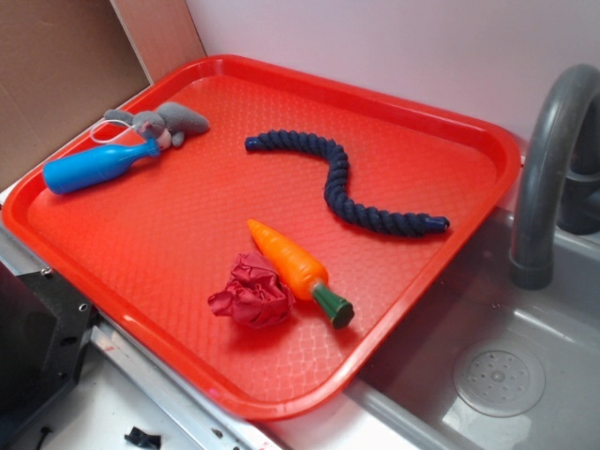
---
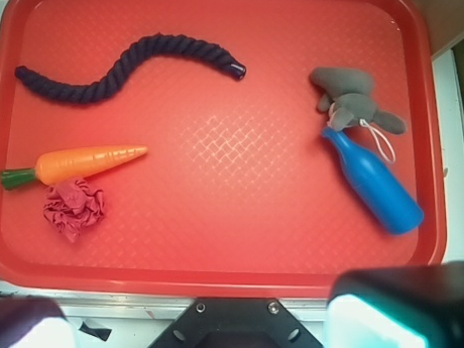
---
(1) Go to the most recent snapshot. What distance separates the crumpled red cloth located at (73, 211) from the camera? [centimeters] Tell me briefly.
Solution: Close to 26.1cm.
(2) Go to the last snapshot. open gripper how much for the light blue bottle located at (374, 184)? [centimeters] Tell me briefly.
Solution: 3.2cm, roughly.
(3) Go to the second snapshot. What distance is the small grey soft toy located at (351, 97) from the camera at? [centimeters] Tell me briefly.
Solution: 27.9cm.
